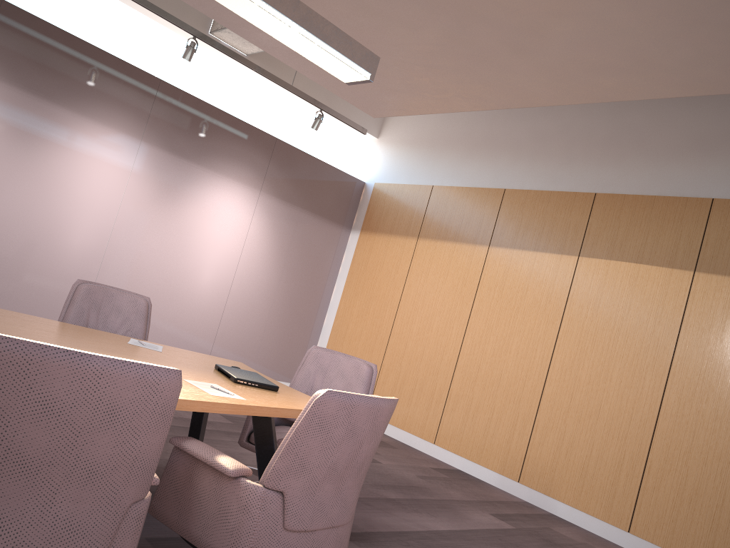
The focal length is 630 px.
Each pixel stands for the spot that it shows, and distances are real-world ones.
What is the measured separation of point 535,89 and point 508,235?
255cm

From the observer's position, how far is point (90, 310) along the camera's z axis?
379 cm

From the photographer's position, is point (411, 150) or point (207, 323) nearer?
point (207, 323)

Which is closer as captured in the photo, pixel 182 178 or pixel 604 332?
pixel 604 332

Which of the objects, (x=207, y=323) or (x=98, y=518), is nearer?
(x=98, y=518)

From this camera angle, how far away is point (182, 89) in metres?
7.21

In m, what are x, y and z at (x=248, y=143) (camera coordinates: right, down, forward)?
(-1.38, -1.55, 7.50)

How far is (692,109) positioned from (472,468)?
4.01 metres

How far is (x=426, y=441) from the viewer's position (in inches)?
272

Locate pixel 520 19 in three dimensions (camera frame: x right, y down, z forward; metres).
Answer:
(0.90, -1.46, 3.63)

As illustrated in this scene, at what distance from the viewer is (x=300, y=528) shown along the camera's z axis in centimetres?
204

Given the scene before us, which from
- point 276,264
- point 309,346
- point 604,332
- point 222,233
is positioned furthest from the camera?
point 309,346

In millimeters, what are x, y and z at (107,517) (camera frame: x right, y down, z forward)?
(-612, 578, 1501)

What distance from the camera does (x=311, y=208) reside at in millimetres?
8239

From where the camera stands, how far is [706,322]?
17.1 feet

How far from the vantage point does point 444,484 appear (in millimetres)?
5635

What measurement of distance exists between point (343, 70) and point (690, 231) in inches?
148

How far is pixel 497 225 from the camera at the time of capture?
698 cm

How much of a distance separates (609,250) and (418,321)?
2.37 metres

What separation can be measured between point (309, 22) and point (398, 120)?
5744mm

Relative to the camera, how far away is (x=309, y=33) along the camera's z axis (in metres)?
3.02

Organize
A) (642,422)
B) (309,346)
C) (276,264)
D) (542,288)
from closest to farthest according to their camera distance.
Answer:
(642,422)
(542,288)
(276,264)
(309,346)

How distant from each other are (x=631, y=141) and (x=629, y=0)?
126 inches
